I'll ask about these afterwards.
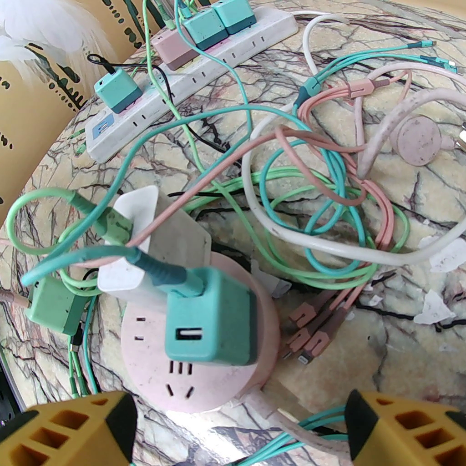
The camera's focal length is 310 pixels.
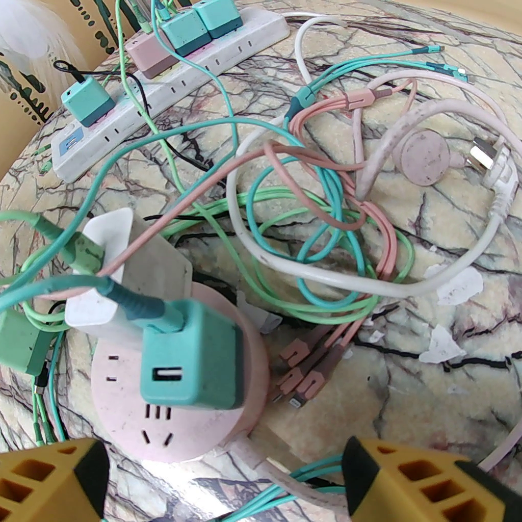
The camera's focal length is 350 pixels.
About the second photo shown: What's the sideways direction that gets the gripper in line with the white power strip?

left

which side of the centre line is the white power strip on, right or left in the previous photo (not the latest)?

left

